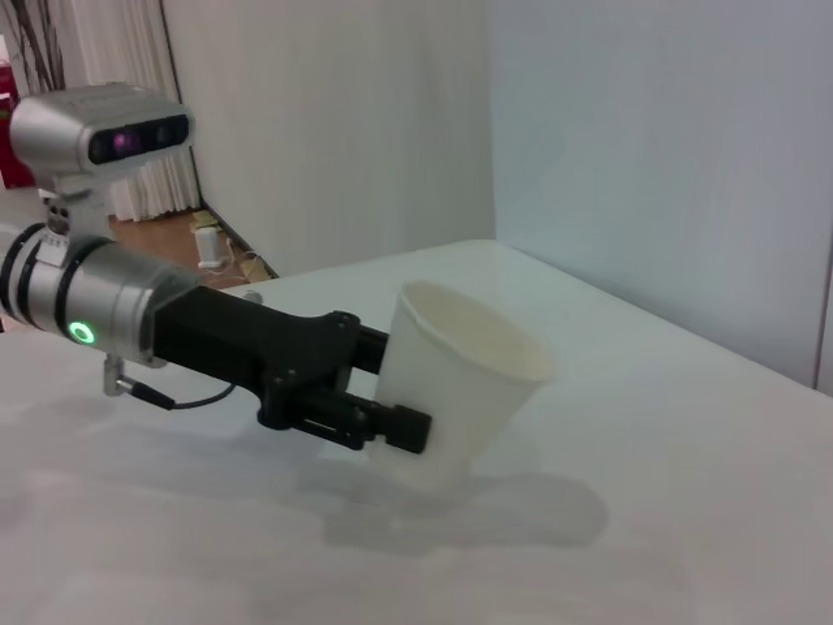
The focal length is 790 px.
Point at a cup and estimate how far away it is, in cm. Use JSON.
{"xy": [464, 391], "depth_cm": 33.6}
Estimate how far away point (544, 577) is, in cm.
36.2
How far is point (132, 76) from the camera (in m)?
3.001
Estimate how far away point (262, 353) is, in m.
0.357
